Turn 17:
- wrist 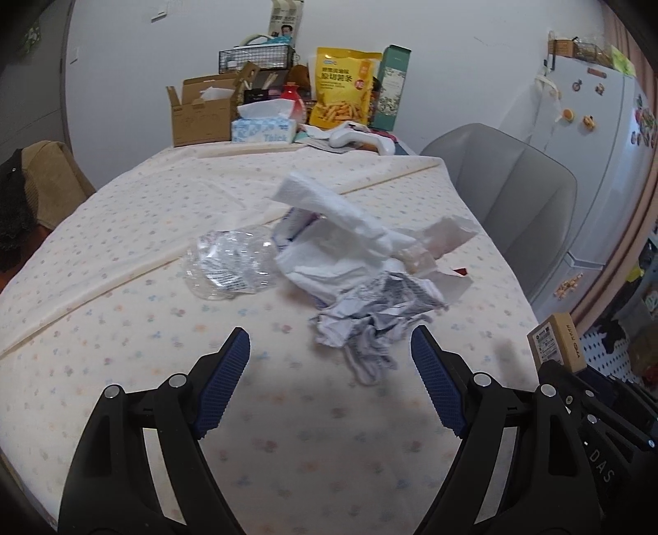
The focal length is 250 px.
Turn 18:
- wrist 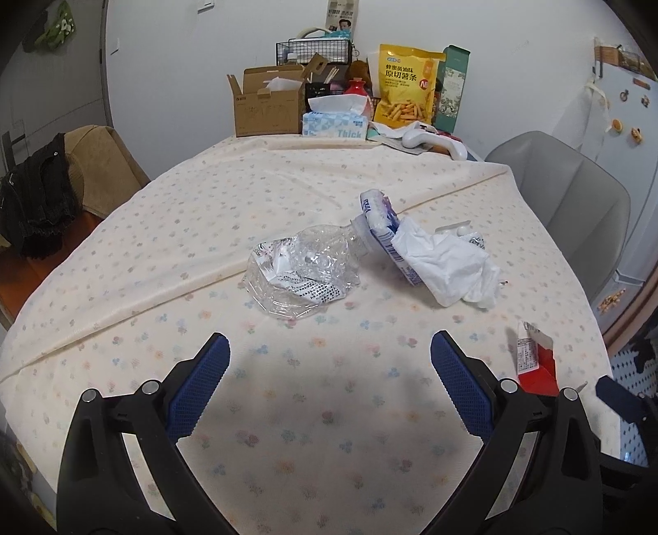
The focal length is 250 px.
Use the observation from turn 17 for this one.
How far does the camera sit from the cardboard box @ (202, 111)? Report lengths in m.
0.470 m
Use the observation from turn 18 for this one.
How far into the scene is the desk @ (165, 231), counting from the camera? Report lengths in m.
0.251 m
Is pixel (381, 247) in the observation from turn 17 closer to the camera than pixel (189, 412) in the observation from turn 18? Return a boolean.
false
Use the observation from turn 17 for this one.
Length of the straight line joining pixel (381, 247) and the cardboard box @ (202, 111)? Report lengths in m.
0.583 m
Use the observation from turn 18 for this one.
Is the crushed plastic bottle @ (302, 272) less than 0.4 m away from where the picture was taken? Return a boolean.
true
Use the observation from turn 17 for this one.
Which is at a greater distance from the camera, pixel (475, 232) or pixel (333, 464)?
pixel (475, 232)
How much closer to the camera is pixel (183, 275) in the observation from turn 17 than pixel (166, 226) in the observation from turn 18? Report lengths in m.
0.051 m
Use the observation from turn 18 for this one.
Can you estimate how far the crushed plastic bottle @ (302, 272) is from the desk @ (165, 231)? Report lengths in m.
0.189 m
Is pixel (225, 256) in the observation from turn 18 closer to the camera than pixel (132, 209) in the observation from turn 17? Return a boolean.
true
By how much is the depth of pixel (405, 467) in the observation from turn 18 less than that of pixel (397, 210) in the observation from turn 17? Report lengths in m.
0.238 m
